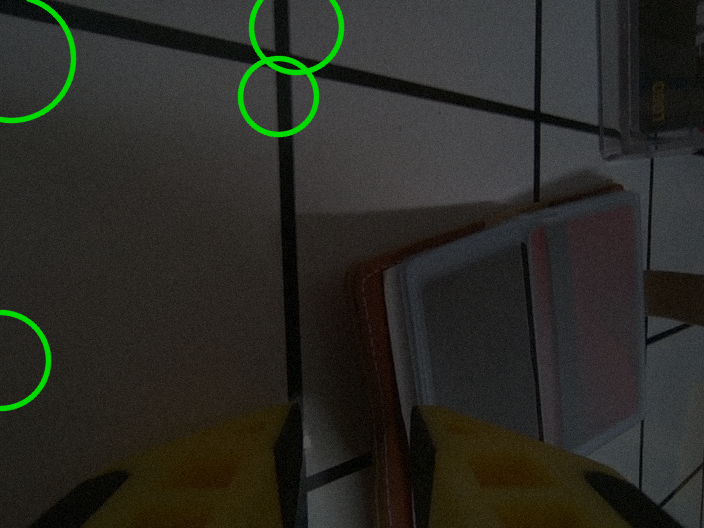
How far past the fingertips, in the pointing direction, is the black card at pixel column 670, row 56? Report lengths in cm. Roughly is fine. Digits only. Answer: 13
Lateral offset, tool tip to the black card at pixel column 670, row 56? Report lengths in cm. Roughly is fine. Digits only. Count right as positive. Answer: +13
